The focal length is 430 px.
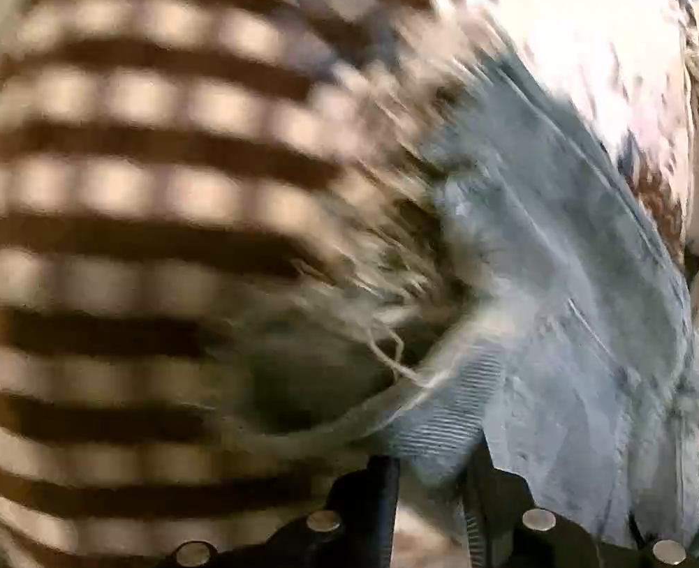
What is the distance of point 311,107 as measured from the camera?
153mm

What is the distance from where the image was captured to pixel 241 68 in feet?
0.457

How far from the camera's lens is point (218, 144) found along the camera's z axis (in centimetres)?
14.0

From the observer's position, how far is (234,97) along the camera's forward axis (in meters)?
0.140

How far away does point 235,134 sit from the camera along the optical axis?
142 mm

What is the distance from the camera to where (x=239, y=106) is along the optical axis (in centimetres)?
14.1

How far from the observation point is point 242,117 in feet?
0.466

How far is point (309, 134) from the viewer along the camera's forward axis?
15.5cm

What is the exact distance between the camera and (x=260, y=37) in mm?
140
